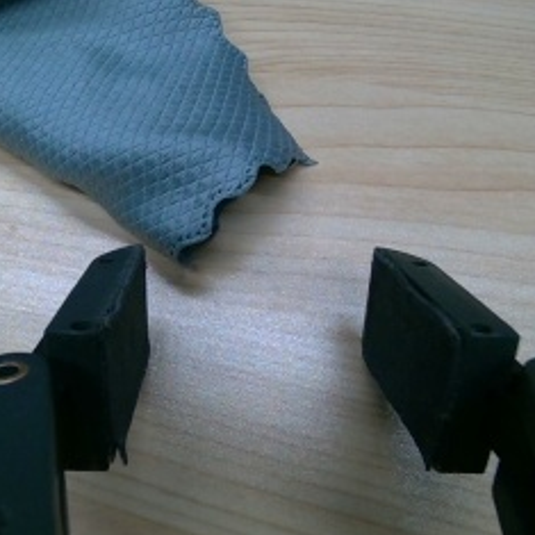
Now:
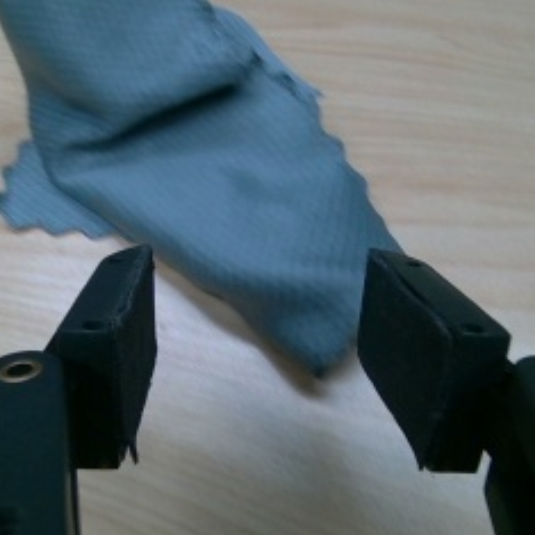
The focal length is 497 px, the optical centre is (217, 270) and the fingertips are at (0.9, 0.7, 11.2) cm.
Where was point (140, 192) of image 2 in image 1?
out of view
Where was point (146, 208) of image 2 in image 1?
out of view
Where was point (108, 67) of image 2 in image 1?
out of view
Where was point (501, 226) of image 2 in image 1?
[396, 107]
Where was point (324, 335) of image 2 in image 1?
[186, 213]
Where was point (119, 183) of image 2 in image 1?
out of view
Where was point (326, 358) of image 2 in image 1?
[188, 238]
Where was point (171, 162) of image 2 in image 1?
[21, 41]
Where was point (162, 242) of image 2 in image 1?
[5, 126]
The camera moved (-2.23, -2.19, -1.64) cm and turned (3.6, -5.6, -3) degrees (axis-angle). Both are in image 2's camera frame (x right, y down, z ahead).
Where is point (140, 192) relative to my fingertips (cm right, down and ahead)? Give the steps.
Match in image 1: out of view, so can't triangulate
Depth by eye ≈ 15.6 cm
Right of the camera = (x − centre x) × depth ÷ focal length = (140 − 217) × 15.6 ÷ 497 = -2.4 cm
Down from the camera = (y − centre y) × depth ÷ focal length = (192 − 270) × 15.6 ÷ 497 = -2.4 cm
From the fingertips = (right, down, depth) − fingertips = (-2.4, -2.4, 15.6) − (0.9, 0.7, 11.2) = (-3.3, -3.1, 4.4) cm
If I closed now, would that point be between the fingertips? no
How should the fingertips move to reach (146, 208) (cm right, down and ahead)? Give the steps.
Match in image 1: out of view, so can't triangulate
Depth by eye ≈ 15.2 cm
Right of the camera = (x − centre x) × depth ÷ focal length = (146 − 217) × 15.2 ÷ 497 = -2.2 cm
Down from the camera = (y − centre y) × depth ÷ focal length = (208 − 270) × 15.2 ÷ 497 = -1.9 cm
From the fingertips = (right, down, depth) − fingertips = (-2.2, -1.9, 15.2) − (0.9, 0.7, 11.2) = (-3.1, -2.6, 4.0) cm
If I closed now, would that point be between the fingertips? no
